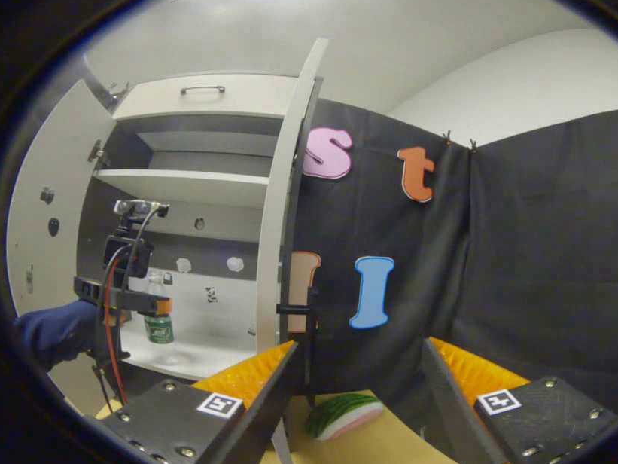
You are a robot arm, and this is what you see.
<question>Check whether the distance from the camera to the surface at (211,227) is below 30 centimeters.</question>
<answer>No</answer>
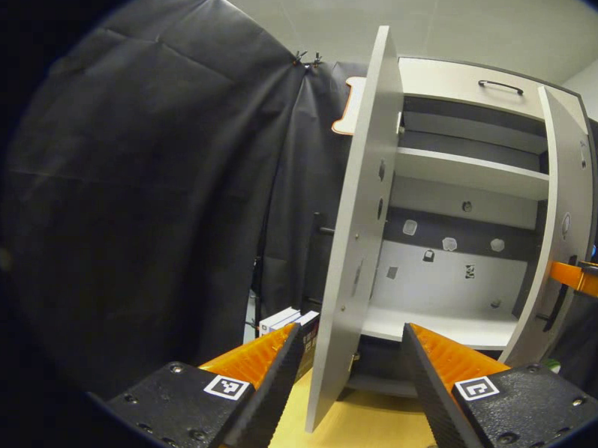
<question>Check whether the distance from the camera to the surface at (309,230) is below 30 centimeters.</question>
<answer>No</answer>
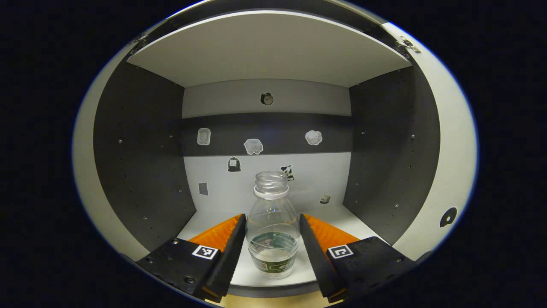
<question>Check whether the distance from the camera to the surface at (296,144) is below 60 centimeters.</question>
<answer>Yes</answer>
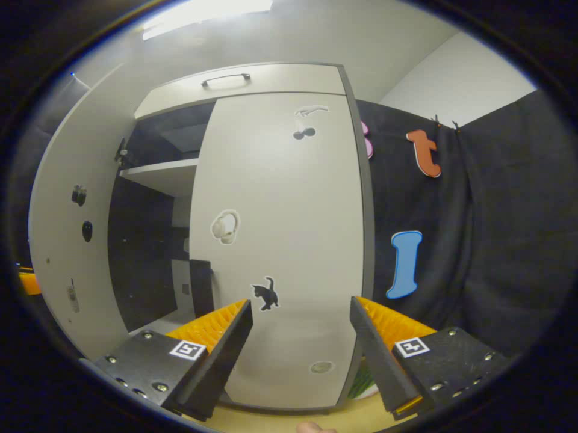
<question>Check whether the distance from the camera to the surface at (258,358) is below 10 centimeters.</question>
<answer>No</answer>
